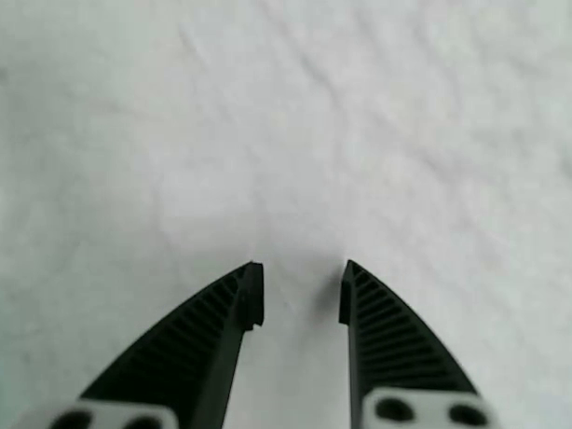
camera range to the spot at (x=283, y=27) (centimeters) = 12.8
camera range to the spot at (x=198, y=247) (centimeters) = 13.5
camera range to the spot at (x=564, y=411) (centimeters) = 12.4
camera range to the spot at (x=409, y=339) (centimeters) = 9.4
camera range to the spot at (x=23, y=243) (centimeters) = 14.2
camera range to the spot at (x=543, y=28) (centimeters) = 12.0
